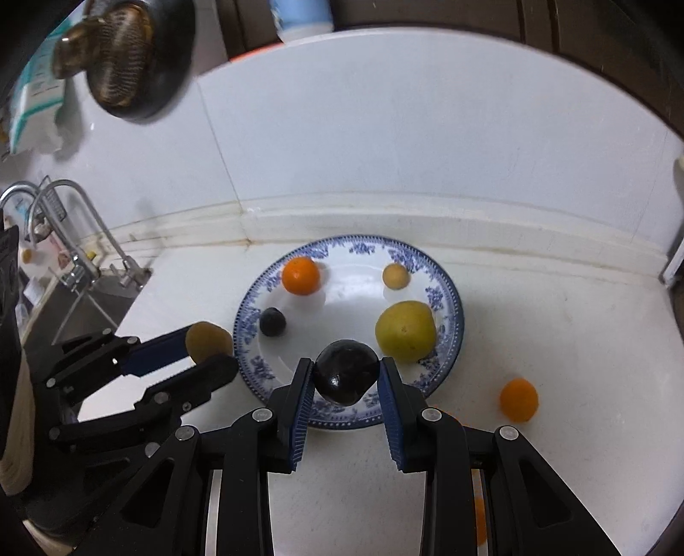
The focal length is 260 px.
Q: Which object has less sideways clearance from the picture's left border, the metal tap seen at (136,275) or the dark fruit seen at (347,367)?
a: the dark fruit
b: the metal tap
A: b
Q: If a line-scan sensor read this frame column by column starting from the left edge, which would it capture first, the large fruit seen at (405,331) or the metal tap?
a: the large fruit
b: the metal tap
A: b
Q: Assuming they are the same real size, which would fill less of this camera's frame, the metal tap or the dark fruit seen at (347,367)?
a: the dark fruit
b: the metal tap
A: b
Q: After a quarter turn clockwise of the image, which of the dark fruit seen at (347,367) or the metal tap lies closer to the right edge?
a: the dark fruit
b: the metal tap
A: b
